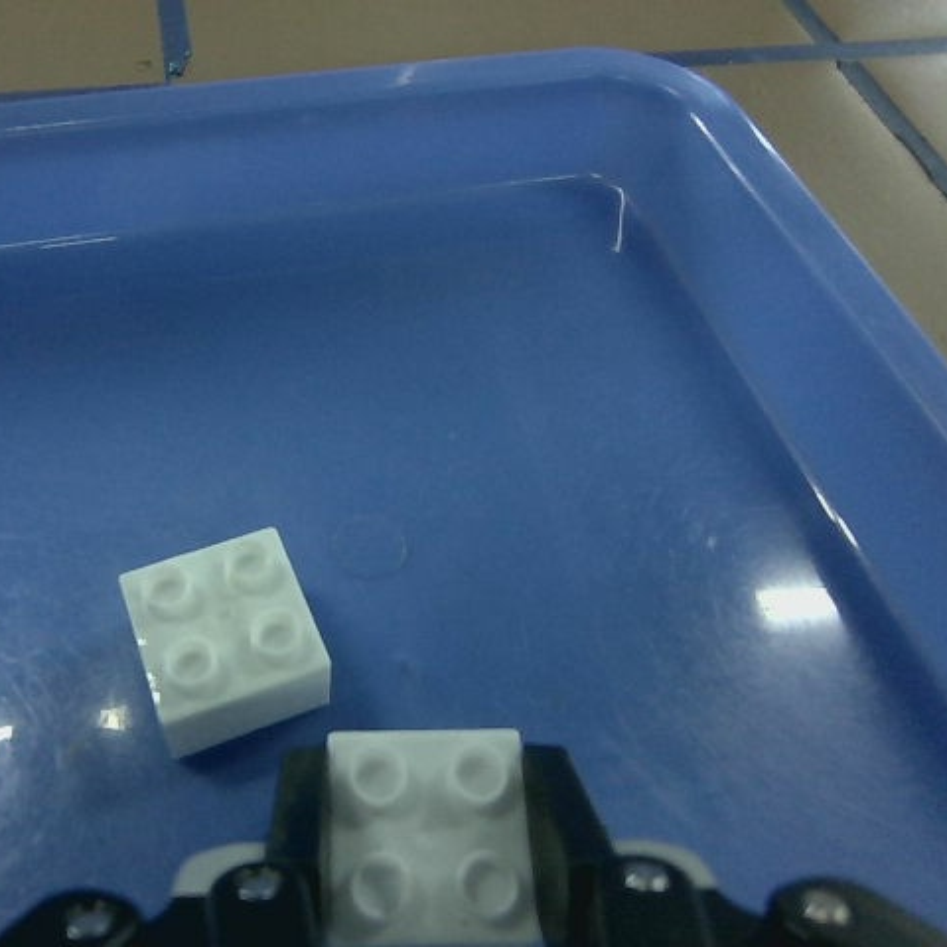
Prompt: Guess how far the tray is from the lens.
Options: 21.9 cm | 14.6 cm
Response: 21.9 cm

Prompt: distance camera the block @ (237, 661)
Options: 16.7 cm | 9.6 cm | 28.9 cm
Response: 16.7 cm

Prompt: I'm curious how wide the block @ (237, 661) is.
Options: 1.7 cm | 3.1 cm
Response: 3.1 cm

